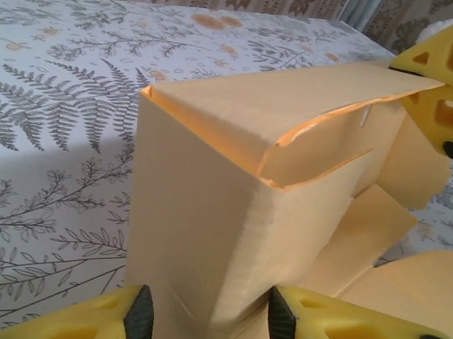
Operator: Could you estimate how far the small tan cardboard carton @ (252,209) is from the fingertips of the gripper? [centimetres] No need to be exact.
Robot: 4
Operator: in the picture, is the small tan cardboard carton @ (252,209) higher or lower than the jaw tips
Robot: higher
